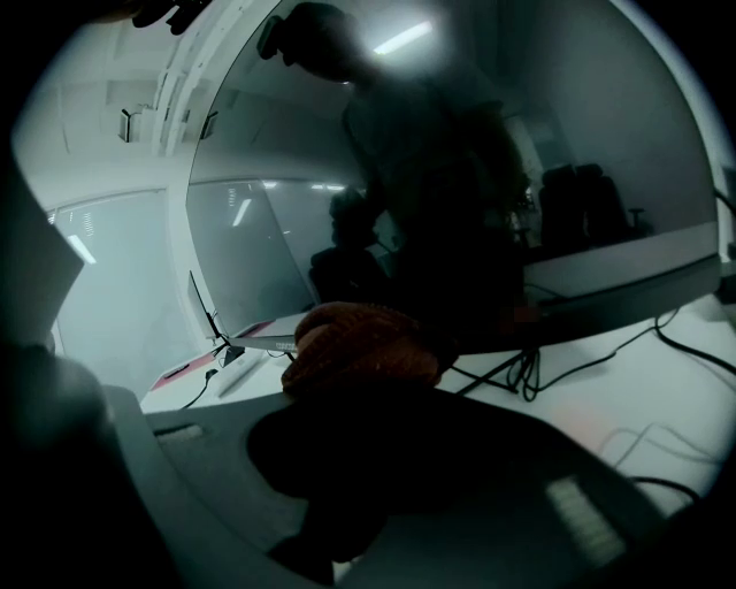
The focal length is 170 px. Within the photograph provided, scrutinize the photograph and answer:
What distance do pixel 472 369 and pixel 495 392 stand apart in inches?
1.72

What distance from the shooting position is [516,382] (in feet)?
0.436

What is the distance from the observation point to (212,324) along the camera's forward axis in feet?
2.256

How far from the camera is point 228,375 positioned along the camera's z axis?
12.97 inches

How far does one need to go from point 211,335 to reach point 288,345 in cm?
103.7

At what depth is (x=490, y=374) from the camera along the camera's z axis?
160 millimetres

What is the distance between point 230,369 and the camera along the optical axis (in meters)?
0.342

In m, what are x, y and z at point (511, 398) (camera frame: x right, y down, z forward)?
(0.134, 0.100, 0.122)

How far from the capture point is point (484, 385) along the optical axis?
5.94 inches

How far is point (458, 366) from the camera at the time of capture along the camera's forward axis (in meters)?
0.196

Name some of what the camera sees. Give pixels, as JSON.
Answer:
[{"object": "bunched orange cloth", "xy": [362, 345]}]

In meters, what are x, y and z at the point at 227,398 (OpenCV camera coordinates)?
(-0.307, 0.228, 0.278)

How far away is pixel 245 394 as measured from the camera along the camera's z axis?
0.937 ft
